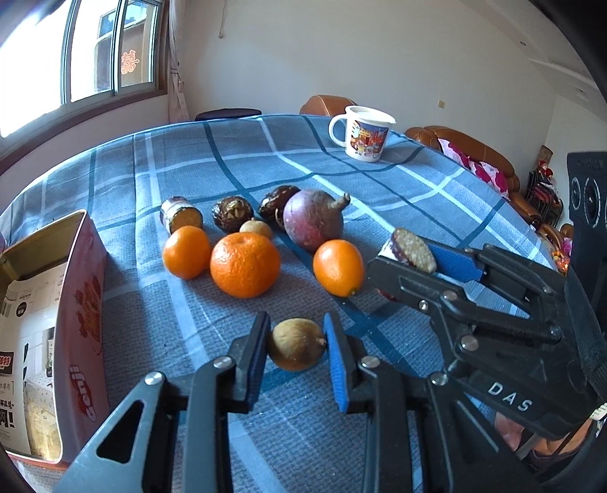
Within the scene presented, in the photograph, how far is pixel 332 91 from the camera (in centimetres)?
189.4

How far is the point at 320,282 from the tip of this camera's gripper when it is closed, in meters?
0.040

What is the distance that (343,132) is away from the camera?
42.6 cm

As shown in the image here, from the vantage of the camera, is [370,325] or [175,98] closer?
[370,325]

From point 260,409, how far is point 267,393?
1.0 cm

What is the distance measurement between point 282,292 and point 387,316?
78 millimetres

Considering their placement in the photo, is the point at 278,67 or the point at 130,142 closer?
the point at 130,142

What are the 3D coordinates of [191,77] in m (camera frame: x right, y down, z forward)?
(-1.080, -1.863, 1.646)

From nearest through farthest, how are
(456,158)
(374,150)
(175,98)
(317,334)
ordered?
(317,334) < (374,150) < (175,98) < (456,158)

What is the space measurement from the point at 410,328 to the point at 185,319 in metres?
0.155

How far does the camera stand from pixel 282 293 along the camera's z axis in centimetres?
16.1

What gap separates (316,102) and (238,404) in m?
1.652

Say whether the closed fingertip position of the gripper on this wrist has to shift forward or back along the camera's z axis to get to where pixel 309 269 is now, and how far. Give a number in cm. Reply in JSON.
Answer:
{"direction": "forward", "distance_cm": 5.1}

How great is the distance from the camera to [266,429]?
94 millimetres

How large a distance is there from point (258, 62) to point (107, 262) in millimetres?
2451

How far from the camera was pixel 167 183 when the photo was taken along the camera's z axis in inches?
10.06

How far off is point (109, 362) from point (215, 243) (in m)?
0.131

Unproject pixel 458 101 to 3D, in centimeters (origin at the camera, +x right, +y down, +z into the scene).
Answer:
(197.7, -193.1, 181.2)

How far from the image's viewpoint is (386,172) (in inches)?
14.98

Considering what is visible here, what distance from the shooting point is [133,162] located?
266 mm

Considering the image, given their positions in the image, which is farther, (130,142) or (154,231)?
(130,142)

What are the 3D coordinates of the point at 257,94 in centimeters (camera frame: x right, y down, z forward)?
(-39.7, -166.9, 189.3)

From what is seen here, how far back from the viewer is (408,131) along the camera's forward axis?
210.8cm

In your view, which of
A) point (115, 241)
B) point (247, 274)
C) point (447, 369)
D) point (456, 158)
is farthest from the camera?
point (456, 158)

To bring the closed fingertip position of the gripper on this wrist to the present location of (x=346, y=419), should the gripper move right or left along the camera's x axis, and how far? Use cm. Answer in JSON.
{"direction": "right", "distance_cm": 2.7}

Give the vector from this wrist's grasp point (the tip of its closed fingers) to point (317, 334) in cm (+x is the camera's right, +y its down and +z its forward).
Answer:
(1.0, 0.0, -2.8)

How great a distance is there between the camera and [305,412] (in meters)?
0.103
